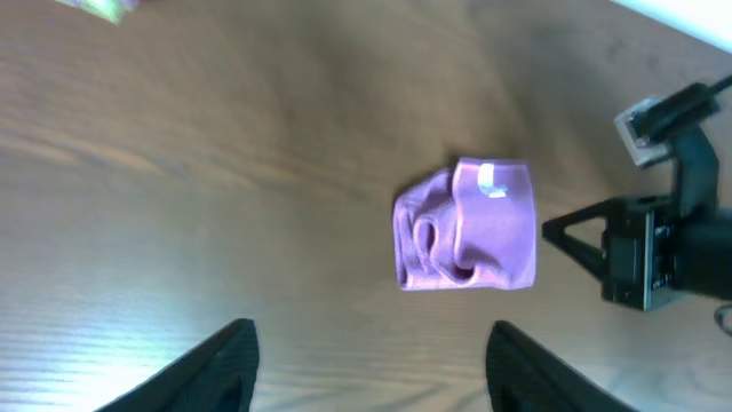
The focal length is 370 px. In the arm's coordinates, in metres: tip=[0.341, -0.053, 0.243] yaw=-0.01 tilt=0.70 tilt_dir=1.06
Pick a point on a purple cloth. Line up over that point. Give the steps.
Purple cloth: at (463, 213)
Going straight down, the gripper lands at: (259, 282)
Offset right in the picture ≈ 0.198 m
Offset up in the picture ≈ 0.070 m
Picture right, in the arm's axes = (cos(yaw), sin(yaw)) = (cos(-0.01), sin(-0.01)) = (1.000, -0.010)
Picture up, in the arm's axes = (-sin(yaw), cos(yaw)) = (0.010, 1.000)
Move = offset right × picture right + offset up × picture up = 0.198 × (1.000, -0.010) + 0.070 × (0.010, 1.000) = (0.199, 0.068) m
New position = tip + move = (0.341, -0.053) + (0.199, 0.068) = (0.540, 0.015) m
Length of the move = √(0.199² + 0.068²) = 0.210 m
Already lined up (within 0.02 m)? 0.210 ≥ 0.02, so no
